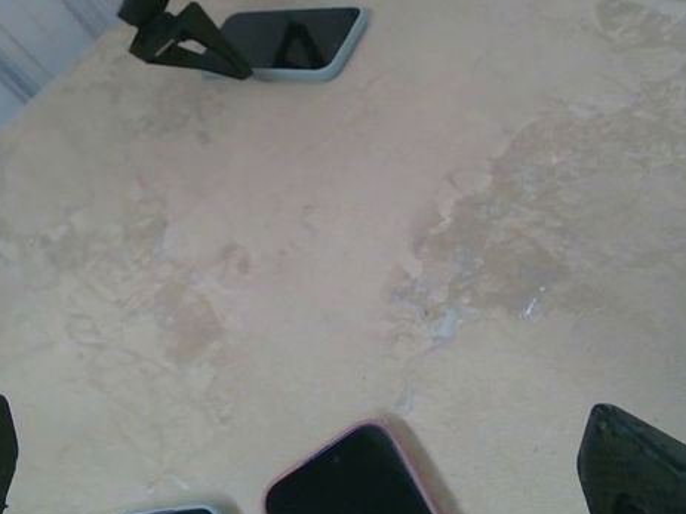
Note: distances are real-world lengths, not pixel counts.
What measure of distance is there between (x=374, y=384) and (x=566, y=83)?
21.4 centimetres

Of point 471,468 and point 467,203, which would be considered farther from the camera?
point 467,203

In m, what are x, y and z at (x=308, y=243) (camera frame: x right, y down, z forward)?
(-0.022, -0.009, 0.370)

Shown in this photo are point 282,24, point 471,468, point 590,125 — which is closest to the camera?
point 471,468

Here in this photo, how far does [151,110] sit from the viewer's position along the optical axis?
1.683 ft

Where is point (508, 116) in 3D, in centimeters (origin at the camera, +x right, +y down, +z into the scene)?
(10.1, -8.6, 36.3)

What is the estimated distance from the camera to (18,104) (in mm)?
668

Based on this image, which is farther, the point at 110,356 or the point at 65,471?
the point at 110,356

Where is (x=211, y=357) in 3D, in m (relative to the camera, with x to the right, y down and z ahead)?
(-0.080, 0.061, 0.352)

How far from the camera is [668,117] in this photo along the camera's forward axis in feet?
1.063

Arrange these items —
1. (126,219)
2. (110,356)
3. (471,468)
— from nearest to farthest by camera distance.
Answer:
(471,468)
(110,356)
(126,219)

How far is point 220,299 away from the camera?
14.69 inches

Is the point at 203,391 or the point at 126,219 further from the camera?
the point at 126,219

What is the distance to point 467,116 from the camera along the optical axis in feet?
1.232

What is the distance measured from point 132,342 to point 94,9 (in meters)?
0.482

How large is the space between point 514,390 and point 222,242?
0.695ft

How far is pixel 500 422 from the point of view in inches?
10.91

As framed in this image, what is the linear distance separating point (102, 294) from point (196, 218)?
8.8cm

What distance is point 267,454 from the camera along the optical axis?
30.9cm

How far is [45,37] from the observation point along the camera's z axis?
25.54 inches

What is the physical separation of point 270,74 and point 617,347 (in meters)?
0.324

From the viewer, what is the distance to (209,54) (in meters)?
0.427

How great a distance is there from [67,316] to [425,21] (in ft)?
1.134
